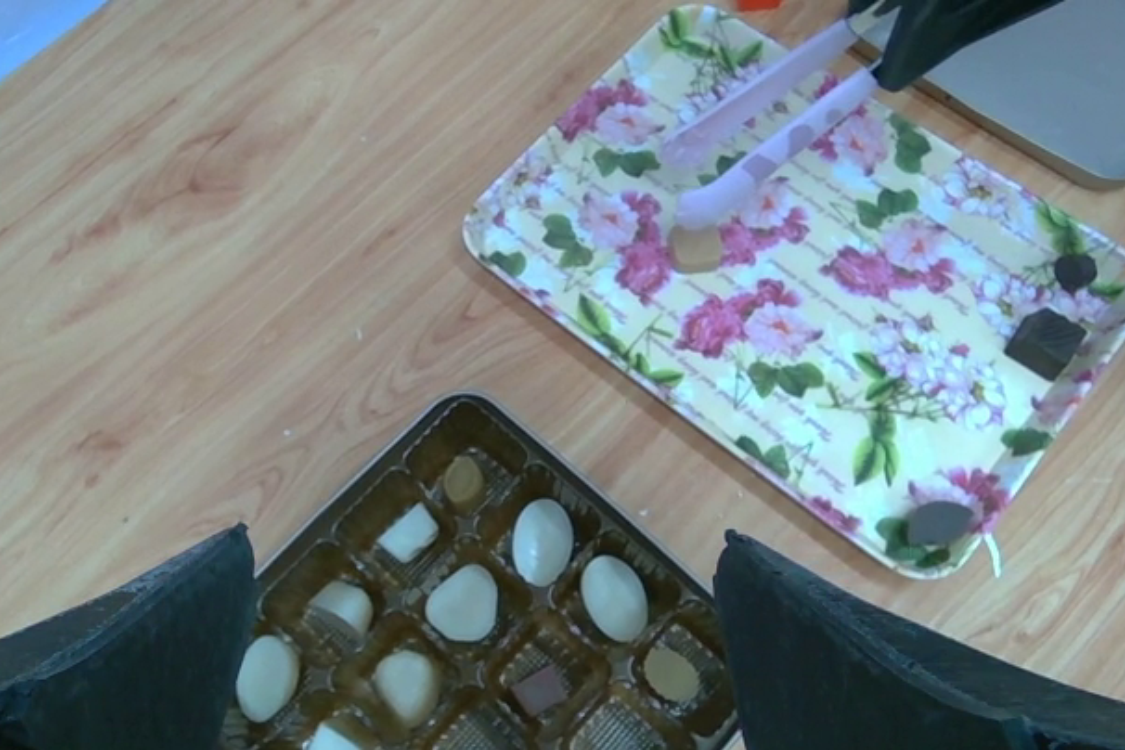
### How long is the floral tray, measured along its longest visible side, in millimeters? Format: JSON
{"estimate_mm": 298}

